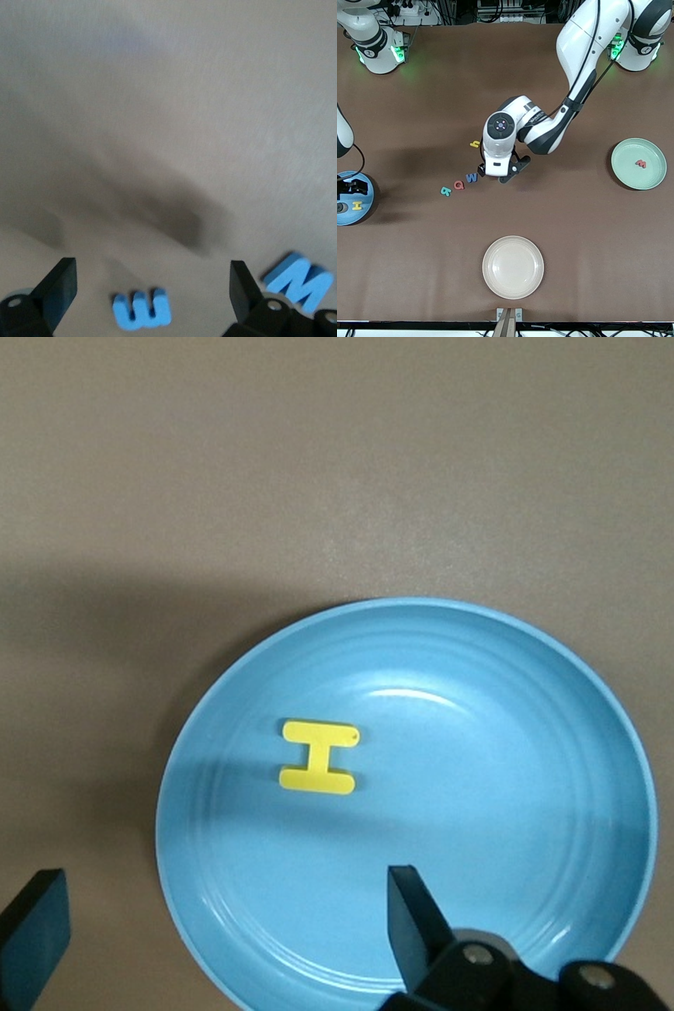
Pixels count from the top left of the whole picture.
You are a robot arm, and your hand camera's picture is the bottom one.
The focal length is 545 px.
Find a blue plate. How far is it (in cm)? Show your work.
Location: (542, 759)
Endpoints: (156, 843), (645, 756)
Apparent size = √((645 − 156)² + (843 − 756)²) = 497 px
Actual size ≈ 19.2 cm
Distance from the camera = focal length × actual size ÷ apparent size = 545 × 19.2 ÷ 497 = 21.1 cm
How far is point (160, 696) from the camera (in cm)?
23.5
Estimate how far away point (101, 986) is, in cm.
25.6
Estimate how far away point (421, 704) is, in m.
0.23
